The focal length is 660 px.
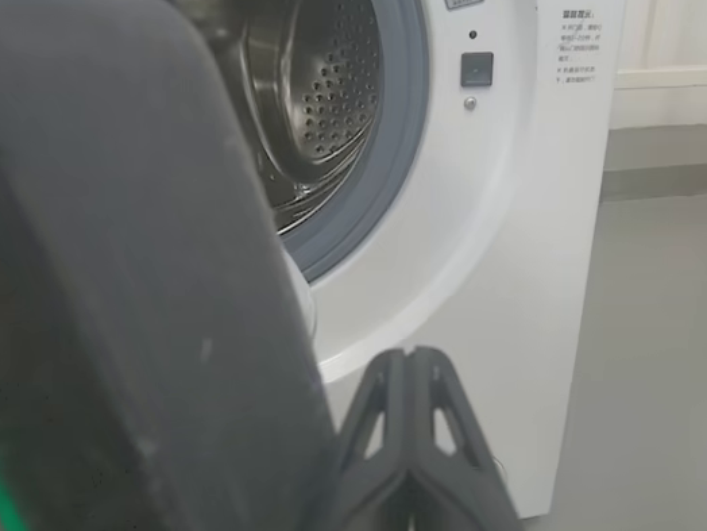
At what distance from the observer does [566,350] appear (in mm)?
540

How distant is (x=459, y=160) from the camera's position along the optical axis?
46.5 cm

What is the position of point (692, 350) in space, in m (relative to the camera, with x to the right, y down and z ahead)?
(0.460, 0.117, 0.881)

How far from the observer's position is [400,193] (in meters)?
0.475

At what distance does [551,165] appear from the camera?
45.8cm

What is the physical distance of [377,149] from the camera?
0.458 m

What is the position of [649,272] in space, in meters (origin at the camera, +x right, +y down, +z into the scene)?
(0.482, 0.012, 1.063)

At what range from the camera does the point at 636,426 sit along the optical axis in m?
0.765

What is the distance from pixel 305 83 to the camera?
27.68 inches

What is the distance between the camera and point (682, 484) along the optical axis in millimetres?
689

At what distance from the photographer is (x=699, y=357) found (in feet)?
2.854

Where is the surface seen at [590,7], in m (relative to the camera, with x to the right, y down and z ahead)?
(0.147, -0.162, 0.405)

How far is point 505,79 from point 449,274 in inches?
5.82

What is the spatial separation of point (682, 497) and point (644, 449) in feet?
0.234
